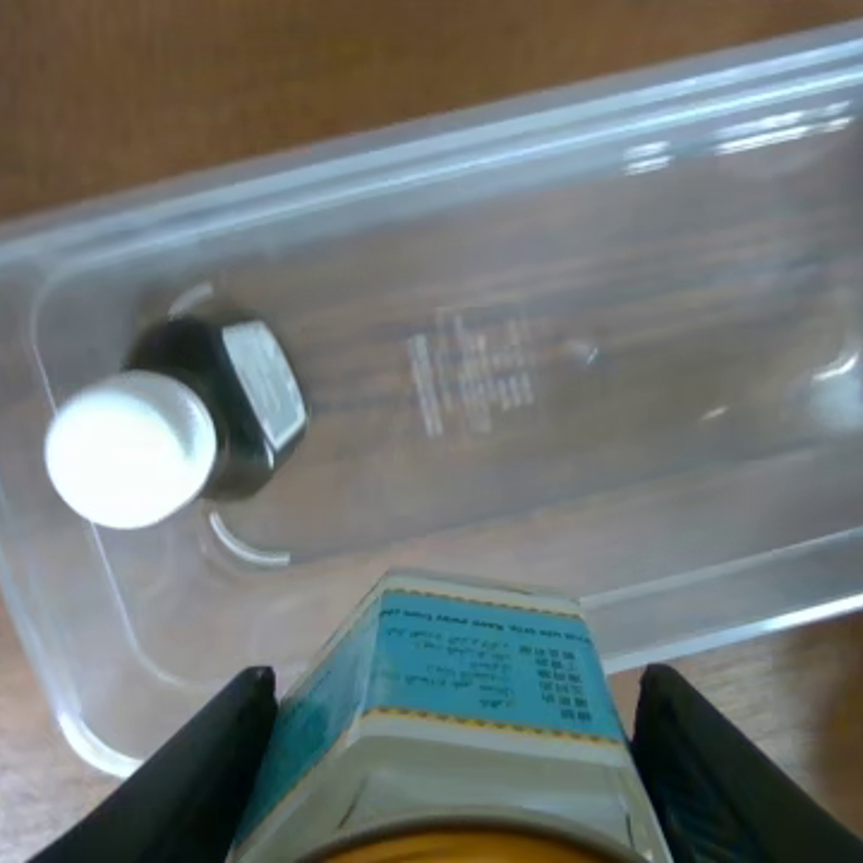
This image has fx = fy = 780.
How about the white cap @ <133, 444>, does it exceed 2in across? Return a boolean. false
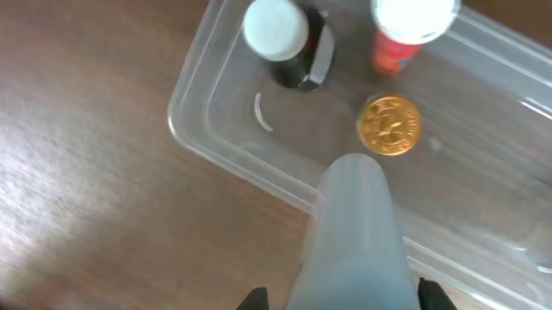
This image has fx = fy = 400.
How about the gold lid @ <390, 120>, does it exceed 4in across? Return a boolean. false
